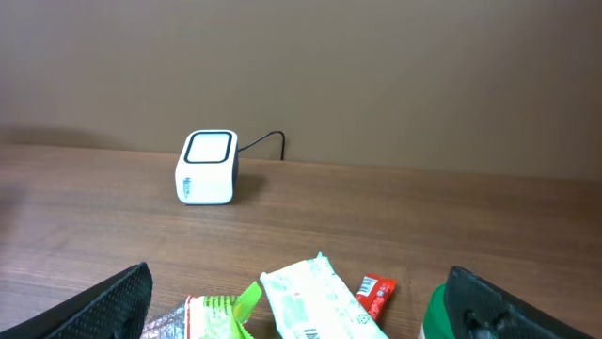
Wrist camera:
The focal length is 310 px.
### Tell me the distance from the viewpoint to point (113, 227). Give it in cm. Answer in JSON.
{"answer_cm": 43.5}

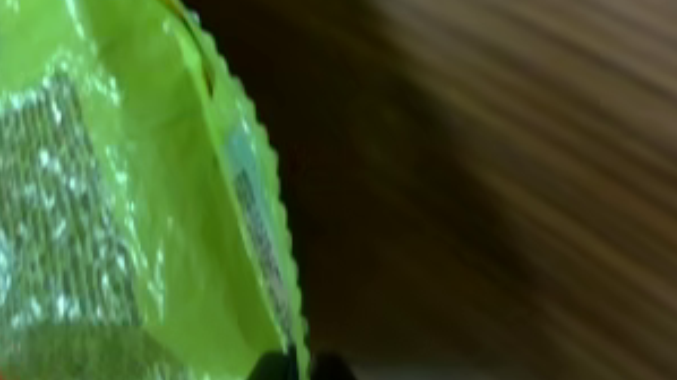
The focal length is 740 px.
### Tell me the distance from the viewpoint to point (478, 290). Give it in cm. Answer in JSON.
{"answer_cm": 10.6}

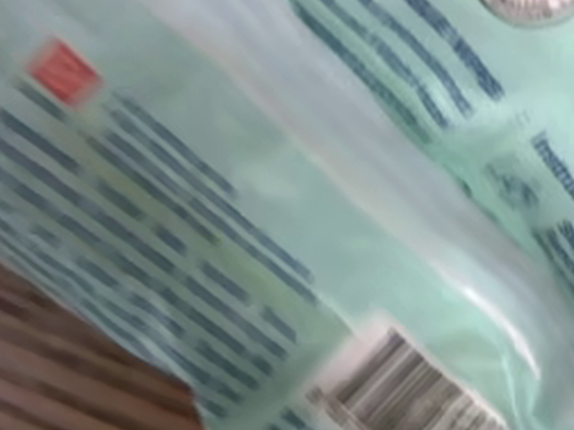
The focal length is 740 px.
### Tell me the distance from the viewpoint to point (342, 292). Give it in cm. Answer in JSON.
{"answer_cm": 10.3}

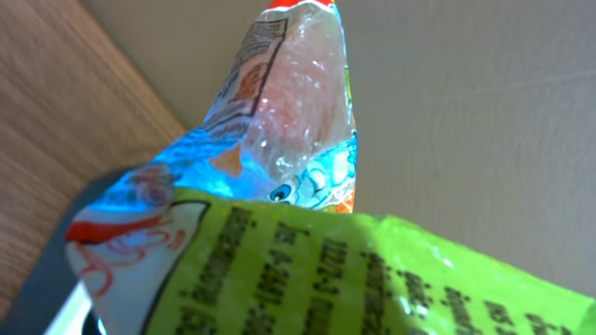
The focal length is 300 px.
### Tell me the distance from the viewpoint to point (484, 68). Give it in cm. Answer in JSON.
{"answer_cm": 18.1}

